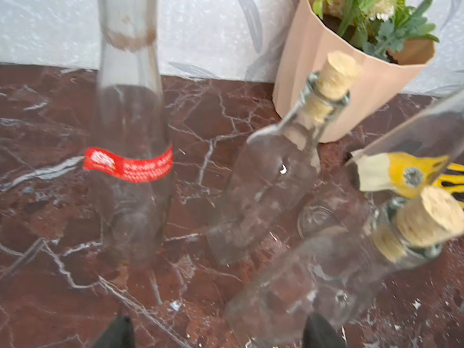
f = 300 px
Question: How far is the fingertip position from the cork at x=429, y=221? In cm, please.
Answer: Approx. 10.1 cm.

Question: Are you pointing at the red label closely enough that the miss is under 2.7 cm?
Answer: No.

Question: What distance is the red label from the camera at? In cm, please.
Answer: Approx. 20.9 cm.

